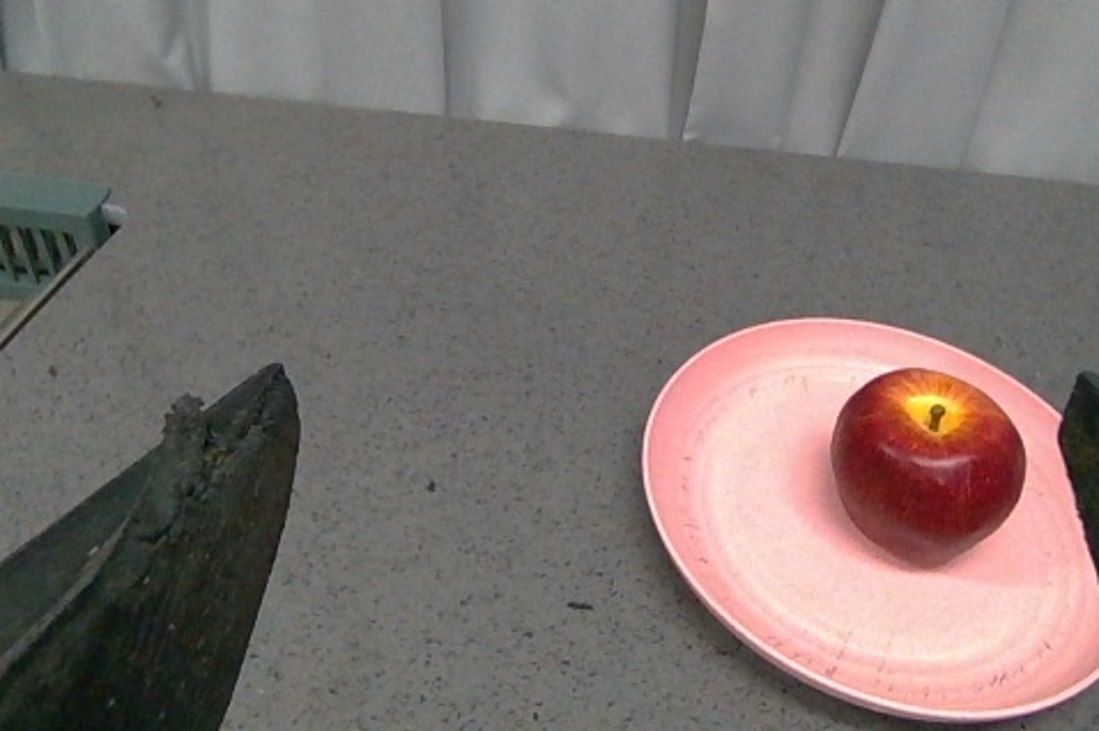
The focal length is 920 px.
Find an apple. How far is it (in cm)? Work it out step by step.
Position in the image: (927, 458)
Edge pixels: (859, 528), (989, 398)
Span in pixels = sqrt((989 - 859)^2 + (528 - 398)^2) = 184 px
Physical span ≈ 8.1 cm
Distance = focal length * physical span / span in pixels = 920 * 8.1 / 184 = 40.5 cm
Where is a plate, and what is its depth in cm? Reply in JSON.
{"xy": [998, 633], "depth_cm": 39.1}
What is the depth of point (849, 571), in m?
0.412
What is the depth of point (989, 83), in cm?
71.1
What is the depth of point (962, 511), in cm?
38.0
